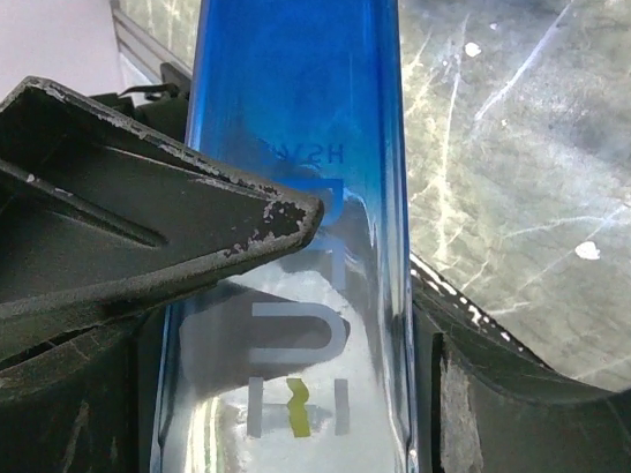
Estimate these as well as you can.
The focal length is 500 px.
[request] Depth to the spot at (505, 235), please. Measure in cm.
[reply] 25.6
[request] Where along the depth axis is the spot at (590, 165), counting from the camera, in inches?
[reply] 8.1
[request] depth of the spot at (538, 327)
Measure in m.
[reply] 0.259
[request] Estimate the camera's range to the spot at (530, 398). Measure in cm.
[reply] 6.2
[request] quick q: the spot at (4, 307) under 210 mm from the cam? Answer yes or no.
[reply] yes
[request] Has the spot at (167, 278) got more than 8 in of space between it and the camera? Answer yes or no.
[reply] no
